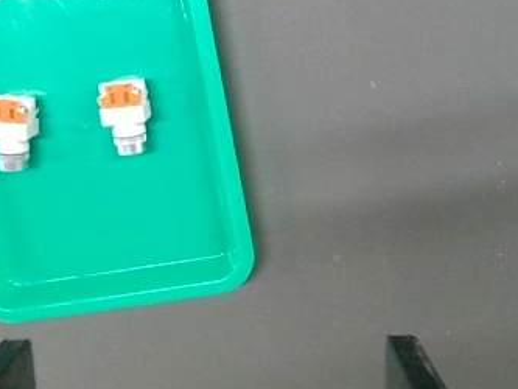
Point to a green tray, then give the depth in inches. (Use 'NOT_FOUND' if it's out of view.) (67,108), 20.9 in
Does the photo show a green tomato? nope
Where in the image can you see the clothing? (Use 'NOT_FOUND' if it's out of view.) NOT_FOUND
